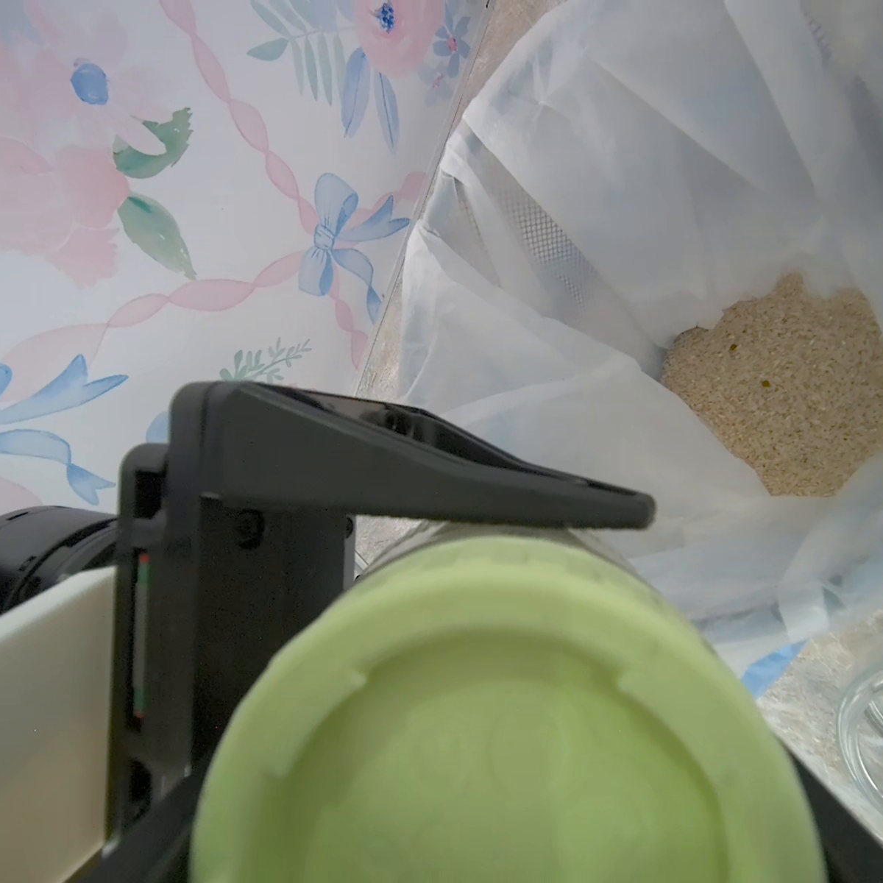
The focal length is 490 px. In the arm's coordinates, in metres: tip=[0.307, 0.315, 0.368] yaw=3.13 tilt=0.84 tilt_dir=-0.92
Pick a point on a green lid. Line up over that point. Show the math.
Green lid: pixel (499, 734)
Going straight down, the gripper lands at: (770, 578)
Offset right in the image ≈ 0.020 m (measured parallel to the ground, though from here the point appears left of the landing spot)
Offset up in the image ≈ 0.012 m (measured parallel to the ground, though from here the point appears below the landing spot)
Image right, in the arm's axes = (cos(yaw), sin(yaw)) = (cos(3.13), sin(3.13)) = (-1.000, 0.012)
Image up, in the arm's axes = (-sin(yaw), cos(yaw)) = (-0.012, -1.000)
Move = offset right * image right + offset up * image up = 0.020 * (-1.000, 0.012) + 0.012 * (-0.012, -1.000) = (-0.020, -0.012) m
Goal = tip + move = (0.307, 0.315) + (-0.020, -0.012) = (0.287, 0.303) m
Length of the move = sqrt((-0.020)^2 + (-0.012)^2) = 0.023 m
Lined up before the move (within 0.02 m)? 0.023 >= 0.02, so no
